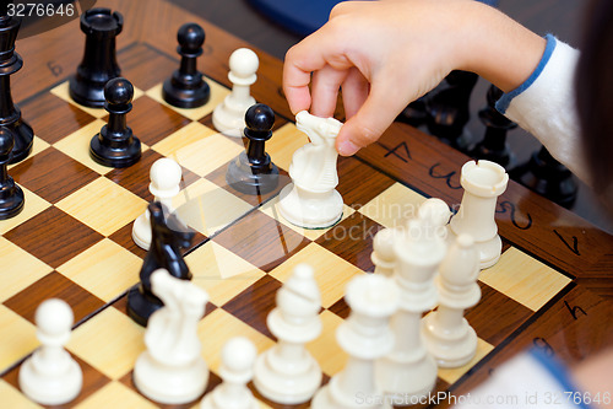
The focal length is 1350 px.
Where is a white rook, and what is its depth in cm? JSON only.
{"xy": [481, 208], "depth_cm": 65.5}
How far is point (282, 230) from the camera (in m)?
0.666
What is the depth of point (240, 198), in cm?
68.3
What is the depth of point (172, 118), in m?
0.735
